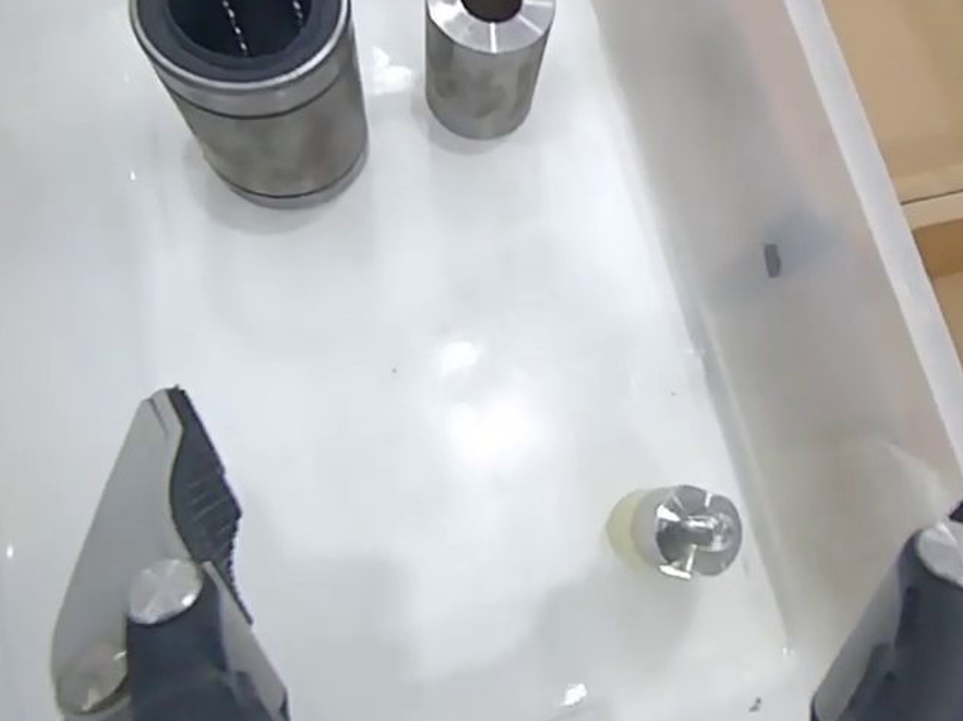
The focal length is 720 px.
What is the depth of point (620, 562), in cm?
23.0
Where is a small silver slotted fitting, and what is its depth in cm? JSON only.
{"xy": [677, 534], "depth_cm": 19.2}
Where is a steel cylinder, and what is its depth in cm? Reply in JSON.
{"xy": [485, 36], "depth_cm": 20.6}
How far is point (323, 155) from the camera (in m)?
0.211
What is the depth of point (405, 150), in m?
0.248
